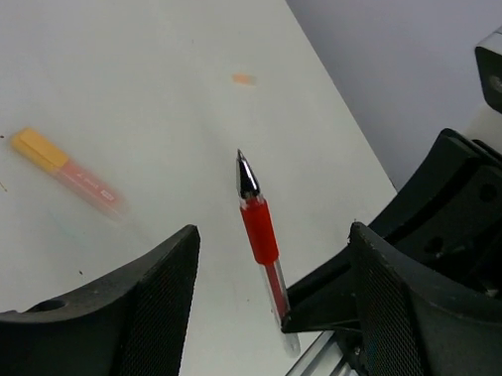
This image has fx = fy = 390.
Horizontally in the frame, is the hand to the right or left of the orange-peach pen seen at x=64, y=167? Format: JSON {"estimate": "right"}
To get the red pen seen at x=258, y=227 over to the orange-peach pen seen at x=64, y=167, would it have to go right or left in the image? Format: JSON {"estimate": "left"}
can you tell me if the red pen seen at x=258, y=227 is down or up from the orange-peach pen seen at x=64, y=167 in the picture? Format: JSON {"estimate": "down"}
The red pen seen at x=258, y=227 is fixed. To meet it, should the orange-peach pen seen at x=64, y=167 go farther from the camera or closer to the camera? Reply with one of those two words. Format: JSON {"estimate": "closer"}
